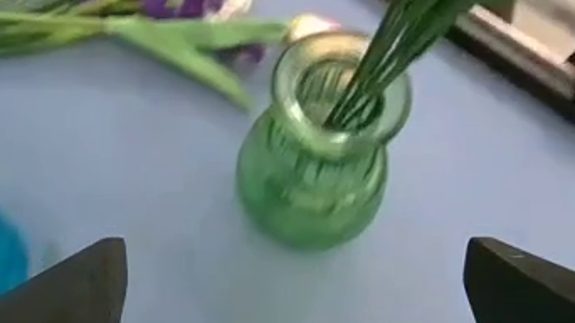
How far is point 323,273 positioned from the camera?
0.984ft

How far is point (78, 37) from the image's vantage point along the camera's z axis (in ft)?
1.112

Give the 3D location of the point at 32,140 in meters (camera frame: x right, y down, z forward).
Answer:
(-0.149, -0.012, 0.313)

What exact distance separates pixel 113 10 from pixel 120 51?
0.025m

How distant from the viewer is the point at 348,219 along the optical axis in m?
0.248

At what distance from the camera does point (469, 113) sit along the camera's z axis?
1.170 feet

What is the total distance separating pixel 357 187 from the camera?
235 millimetres

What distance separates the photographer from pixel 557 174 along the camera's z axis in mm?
345

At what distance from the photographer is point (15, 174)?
0.993ft

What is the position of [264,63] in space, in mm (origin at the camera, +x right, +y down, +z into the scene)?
(-15, -63, 354)

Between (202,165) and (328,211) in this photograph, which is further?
(202,165)

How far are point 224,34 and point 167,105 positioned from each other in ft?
0.181

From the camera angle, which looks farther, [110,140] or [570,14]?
[570,14]

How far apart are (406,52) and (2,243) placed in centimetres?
19.7

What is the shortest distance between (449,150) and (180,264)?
0.580ft

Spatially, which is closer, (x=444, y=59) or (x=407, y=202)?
(x=407, y=202)

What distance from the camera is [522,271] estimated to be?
89mm
